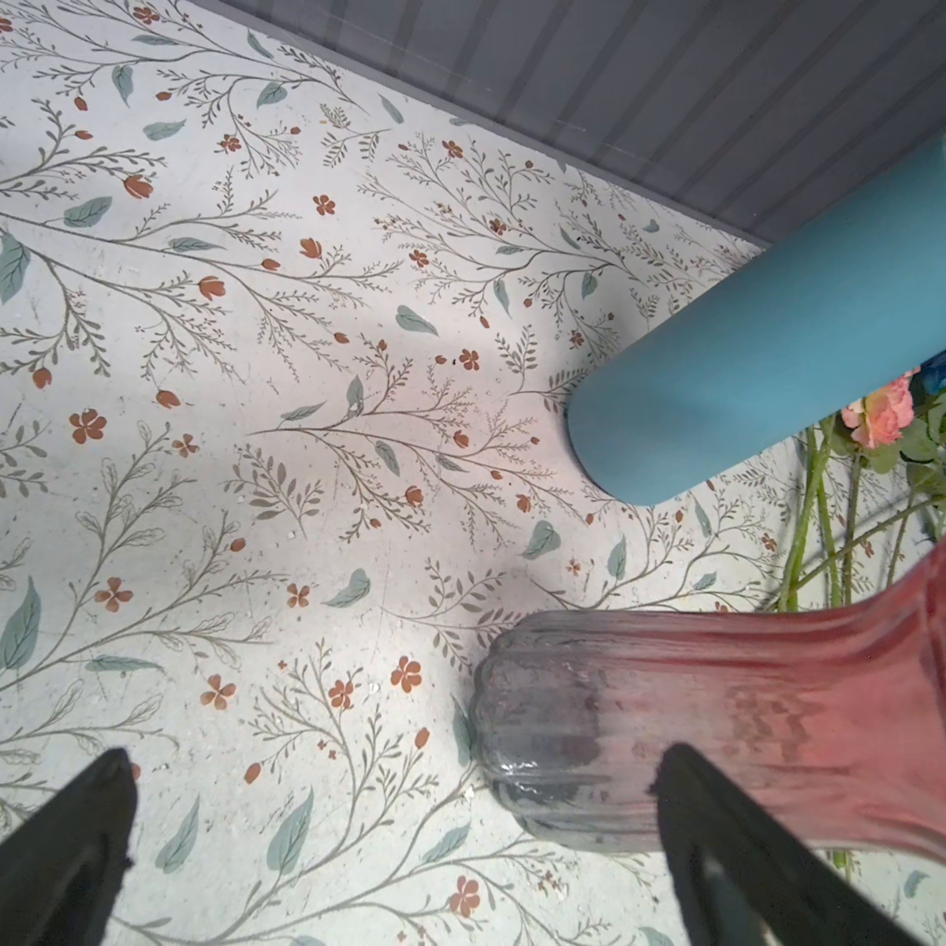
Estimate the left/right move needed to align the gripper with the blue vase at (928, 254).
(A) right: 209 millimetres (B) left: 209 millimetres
A

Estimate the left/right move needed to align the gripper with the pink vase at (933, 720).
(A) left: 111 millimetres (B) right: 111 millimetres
B

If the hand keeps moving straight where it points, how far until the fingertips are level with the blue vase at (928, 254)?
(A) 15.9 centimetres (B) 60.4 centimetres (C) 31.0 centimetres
A

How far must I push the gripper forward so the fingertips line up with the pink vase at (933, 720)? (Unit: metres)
0.013 metres

